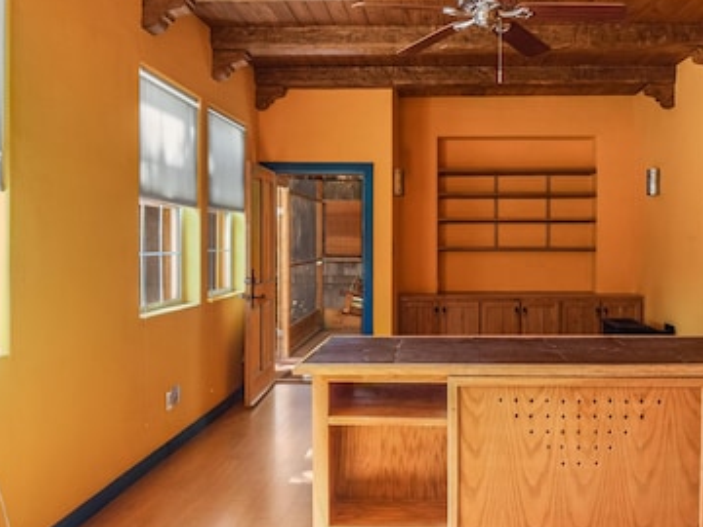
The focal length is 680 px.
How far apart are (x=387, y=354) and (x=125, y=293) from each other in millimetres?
1989

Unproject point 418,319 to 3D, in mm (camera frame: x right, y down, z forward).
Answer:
(697, 560, 6861)

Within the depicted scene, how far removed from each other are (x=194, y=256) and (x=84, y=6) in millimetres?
2016

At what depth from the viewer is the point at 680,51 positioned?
5010 millimetres

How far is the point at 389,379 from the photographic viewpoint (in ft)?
7.75

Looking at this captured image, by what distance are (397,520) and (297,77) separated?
478 centimetres

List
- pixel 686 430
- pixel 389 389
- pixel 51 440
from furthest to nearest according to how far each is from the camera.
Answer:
pixel 51 440
pixel 389 389
pixel 686 430

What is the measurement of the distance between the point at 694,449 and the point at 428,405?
3.03 ft

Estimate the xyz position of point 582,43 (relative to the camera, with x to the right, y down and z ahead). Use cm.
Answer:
(171, -162, 483)

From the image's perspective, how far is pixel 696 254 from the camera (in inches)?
210

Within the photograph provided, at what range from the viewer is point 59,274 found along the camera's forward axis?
3.30m

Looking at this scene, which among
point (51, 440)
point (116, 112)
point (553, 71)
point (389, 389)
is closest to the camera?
point (389, 389)

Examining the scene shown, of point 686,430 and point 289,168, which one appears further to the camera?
point 289,168

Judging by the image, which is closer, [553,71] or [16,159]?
[16,159]

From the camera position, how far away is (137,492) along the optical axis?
396cm

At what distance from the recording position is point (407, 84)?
246 inches

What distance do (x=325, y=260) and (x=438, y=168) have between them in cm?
400

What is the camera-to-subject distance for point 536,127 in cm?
696

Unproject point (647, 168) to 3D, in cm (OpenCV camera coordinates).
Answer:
(295, -94, 646)

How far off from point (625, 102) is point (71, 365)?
5828 millimetres

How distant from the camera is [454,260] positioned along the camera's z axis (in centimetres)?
729

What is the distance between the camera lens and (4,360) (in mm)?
2901

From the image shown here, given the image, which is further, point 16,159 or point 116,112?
point 116,112
